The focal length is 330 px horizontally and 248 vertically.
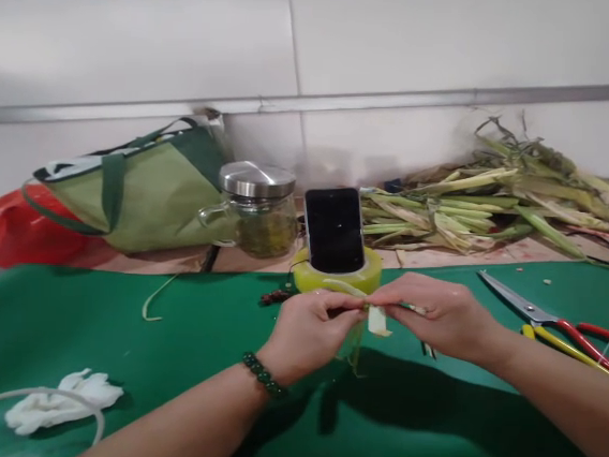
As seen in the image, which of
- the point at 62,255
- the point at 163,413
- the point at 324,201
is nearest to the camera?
the point at 163,413

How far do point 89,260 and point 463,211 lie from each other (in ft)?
2.176

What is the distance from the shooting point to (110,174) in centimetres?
43.6

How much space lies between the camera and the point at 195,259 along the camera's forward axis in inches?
23.20

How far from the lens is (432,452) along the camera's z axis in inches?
9.78

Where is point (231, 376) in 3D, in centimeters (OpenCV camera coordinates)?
(-5.5, 14.9, 24.8)

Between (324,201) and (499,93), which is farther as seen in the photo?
(499,93)

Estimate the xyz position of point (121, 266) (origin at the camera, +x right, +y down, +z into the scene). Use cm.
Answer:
(-30.2, 8.4, 57.2)

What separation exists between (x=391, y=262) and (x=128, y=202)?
406 millimetres

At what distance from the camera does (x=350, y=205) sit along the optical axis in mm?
446

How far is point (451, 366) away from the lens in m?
0.318

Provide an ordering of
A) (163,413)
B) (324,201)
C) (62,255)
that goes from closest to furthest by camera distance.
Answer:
1. (163,413)
2. (324,201)
3. (62,255)

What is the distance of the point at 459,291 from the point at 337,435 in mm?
188

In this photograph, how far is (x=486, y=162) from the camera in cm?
67.6

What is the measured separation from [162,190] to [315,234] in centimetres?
24.7

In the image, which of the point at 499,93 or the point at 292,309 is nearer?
the point at 292,309

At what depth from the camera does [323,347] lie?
259 mm

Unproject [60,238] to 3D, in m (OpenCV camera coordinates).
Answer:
(-0.434, 0.024, 0.626)

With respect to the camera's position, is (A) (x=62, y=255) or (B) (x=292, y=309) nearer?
(B) (x=292, y=309)

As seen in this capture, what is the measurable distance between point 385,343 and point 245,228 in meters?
0.300

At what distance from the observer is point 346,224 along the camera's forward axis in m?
0.445

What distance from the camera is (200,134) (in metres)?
0.560

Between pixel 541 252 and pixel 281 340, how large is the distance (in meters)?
0.476
